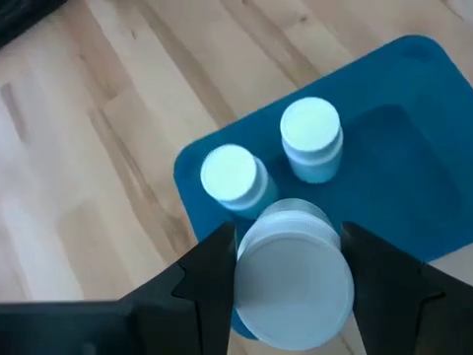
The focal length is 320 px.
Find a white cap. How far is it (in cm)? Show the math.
Location: (293, 274)
Edge pixels: (235, 290), (353, 290)
Size in the image = 353 - 235 = 118 px
Real size: about 3.3 cm
Distance from the camera = focal length * real size / size in the image = 320 * 3.3 / 118 = 8.9 cm
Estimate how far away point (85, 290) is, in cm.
27.1
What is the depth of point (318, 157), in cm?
19.7
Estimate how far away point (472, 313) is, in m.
0.049
